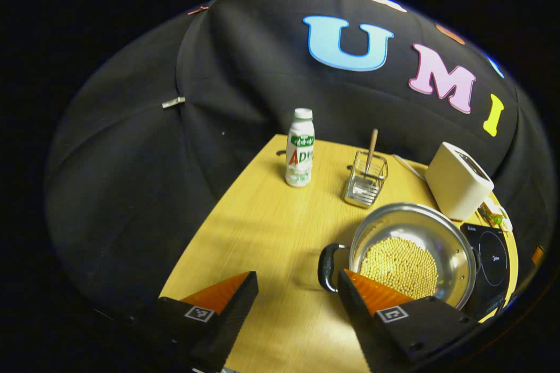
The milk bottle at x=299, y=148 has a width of 5.4 centimeters.
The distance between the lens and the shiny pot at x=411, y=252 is 28.1 centimeters.
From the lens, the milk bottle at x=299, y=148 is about 33.5 centimeters away.
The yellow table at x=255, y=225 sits 32.2 centimeters from the camera.
